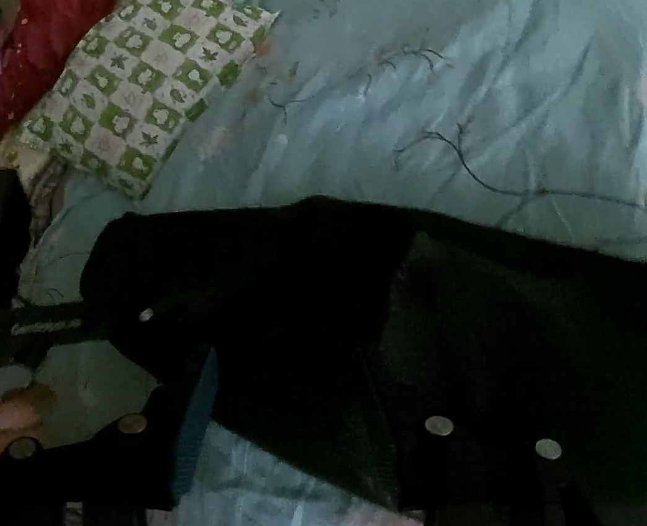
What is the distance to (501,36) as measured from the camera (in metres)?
0.217

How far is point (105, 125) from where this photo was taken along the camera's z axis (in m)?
0.379

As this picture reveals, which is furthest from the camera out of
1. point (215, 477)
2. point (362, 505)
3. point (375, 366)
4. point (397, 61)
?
point (397, 61)

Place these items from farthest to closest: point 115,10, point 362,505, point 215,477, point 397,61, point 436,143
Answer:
point 115,10
point 397,61
point 436,143
point 215,477
point 362,505

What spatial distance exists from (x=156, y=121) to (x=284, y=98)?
0.182 meters

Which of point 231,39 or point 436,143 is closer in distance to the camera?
point 436,143

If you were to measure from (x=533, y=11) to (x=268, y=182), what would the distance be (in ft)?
0.804

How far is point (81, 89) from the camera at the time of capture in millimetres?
358

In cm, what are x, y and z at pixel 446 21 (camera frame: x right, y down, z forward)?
(10.3, -19.0, 25.1)

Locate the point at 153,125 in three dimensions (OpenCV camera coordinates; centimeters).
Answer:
(-20.1, -16.5, 40.5)

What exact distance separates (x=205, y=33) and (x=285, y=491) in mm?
479

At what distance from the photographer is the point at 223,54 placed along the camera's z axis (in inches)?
16.27

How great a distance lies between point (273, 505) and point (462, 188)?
200mm

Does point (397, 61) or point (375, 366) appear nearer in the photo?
point (375, 366)

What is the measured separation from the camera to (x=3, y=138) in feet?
1.185

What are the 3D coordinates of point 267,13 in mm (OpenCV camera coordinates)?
(-67, -334, 431)

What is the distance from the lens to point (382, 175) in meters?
0.244

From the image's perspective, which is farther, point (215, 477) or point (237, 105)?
point (237, 105)

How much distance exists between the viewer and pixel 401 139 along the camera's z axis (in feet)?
0.809

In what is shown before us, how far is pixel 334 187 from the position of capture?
0.850ft

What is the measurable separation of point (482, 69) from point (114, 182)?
41.2cm

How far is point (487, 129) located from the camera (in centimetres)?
20.7

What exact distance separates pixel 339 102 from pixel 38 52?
0.385 meters
